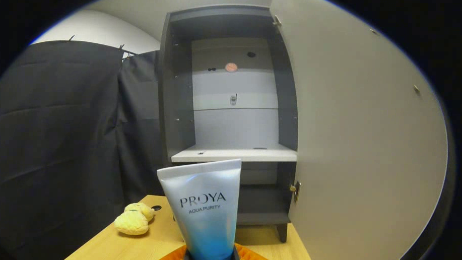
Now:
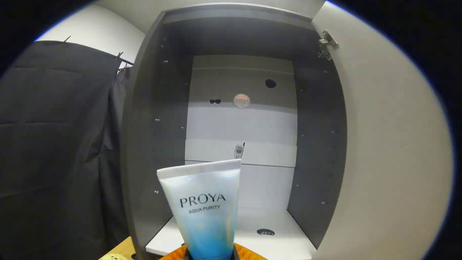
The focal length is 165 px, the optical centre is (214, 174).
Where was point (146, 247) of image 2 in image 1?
[173, 157]
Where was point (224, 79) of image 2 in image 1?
[216, 54]
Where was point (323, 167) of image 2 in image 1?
[291, 97]
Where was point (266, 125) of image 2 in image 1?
[251, 81]
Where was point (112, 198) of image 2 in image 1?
[130, 162]
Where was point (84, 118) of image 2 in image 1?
[100, 98]
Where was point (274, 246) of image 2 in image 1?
[267, 152]
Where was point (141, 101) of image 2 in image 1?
[168, 65]
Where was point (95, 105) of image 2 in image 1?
[107, 88]
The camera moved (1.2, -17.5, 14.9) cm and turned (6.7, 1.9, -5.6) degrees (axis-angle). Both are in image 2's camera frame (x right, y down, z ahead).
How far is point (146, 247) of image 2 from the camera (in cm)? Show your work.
In image 1: (173, 157)
Lens distortion: too large to triangulate
Depth ≈ 27.3 cm
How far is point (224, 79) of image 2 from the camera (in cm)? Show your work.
In image 1: (216, 54)
Lens distortion: too large to triangulate
Depth ≈ 44.8 cm
